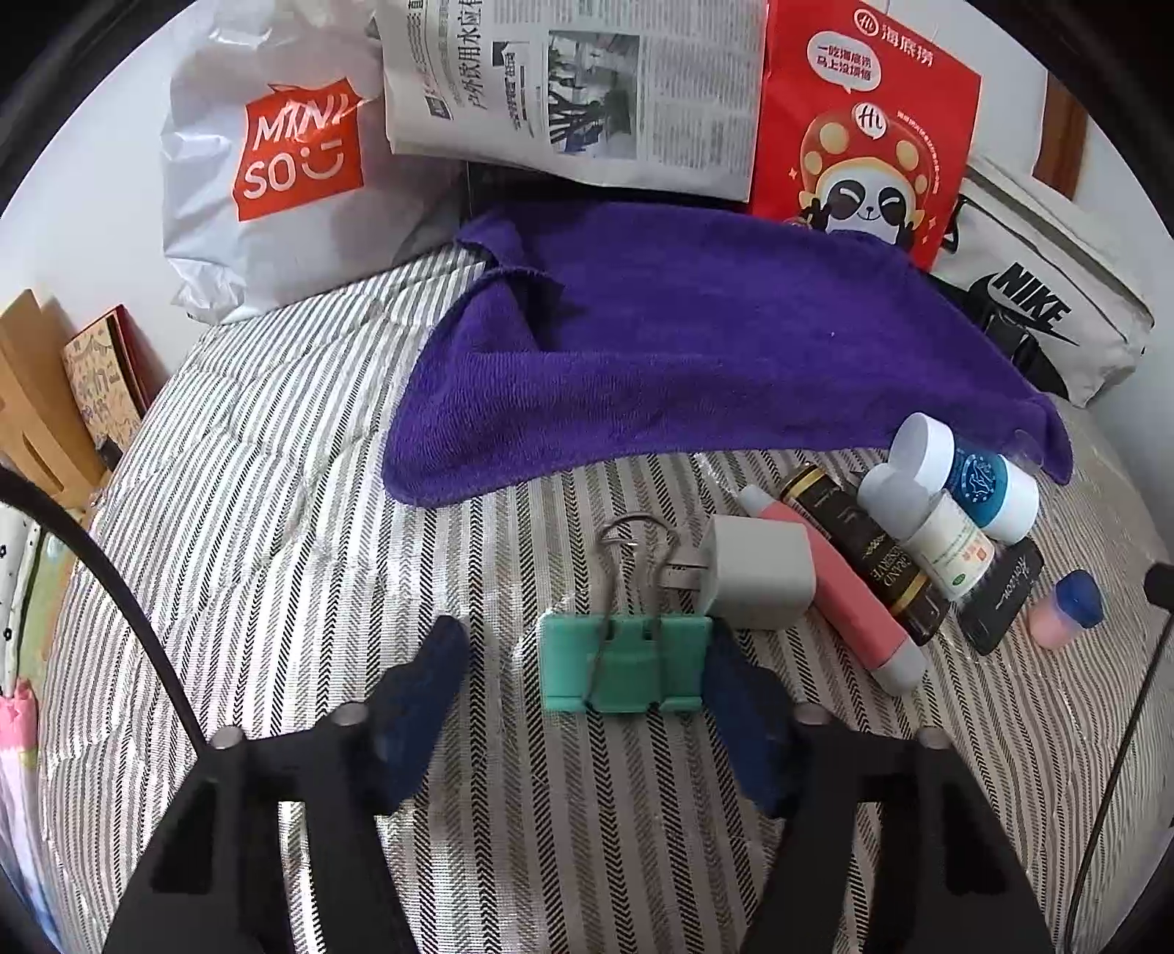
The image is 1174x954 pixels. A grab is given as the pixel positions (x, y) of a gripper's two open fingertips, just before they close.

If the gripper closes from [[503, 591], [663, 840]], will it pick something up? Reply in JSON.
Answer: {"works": false, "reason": "slips"}

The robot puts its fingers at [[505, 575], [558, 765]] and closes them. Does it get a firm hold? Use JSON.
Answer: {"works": false, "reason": "slips"}

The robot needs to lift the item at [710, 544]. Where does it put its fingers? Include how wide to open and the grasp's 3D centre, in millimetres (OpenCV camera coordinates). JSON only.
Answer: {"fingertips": [[667, 519], [777, 680]], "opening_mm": 59, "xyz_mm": [41, 24, 123]}

